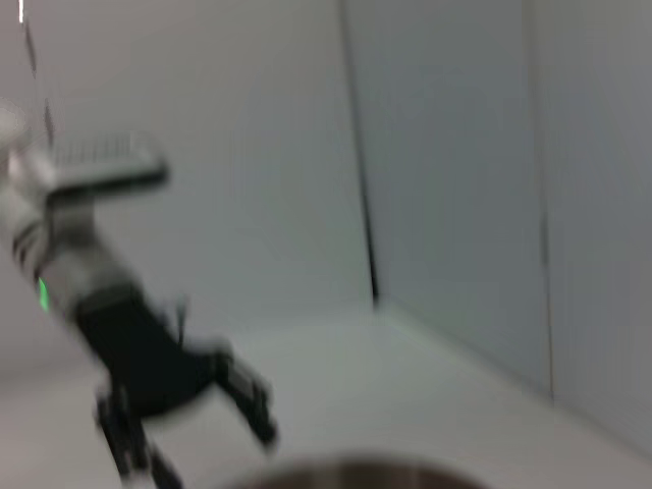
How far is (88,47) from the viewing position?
74.5cm

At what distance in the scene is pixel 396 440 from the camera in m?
0.59

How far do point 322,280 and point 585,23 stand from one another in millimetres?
554

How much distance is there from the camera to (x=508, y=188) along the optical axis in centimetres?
61.6

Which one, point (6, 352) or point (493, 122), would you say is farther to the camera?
point (6, 352)

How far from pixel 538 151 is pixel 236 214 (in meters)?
0.44

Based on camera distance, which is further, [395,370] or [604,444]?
[395,370]

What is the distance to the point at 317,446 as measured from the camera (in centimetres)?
58.6

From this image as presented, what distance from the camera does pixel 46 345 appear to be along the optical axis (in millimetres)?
819

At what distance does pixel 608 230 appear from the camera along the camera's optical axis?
1.672 feet

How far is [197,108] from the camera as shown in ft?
2.65

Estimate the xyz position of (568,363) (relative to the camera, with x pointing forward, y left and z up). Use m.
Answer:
(0.600, -0.228, -0.113)

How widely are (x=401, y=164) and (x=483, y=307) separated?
21.6 centimetres

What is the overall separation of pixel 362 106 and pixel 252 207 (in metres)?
0.21

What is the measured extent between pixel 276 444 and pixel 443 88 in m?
0.41

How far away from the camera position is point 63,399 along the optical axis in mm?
720

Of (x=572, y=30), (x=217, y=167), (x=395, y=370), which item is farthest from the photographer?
(x=217, y=167)

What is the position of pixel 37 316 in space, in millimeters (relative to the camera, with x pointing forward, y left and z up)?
(805, 382, -91)

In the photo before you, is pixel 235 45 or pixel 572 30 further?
pixel 235 45

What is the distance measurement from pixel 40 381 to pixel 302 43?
551 millimetres

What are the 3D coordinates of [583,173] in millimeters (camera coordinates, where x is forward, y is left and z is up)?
(519, -209, 60)

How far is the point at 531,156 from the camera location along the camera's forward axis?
0.57m

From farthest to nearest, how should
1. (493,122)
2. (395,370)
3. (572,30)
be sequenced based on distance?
(395,370) → (493,122) → (572,30)
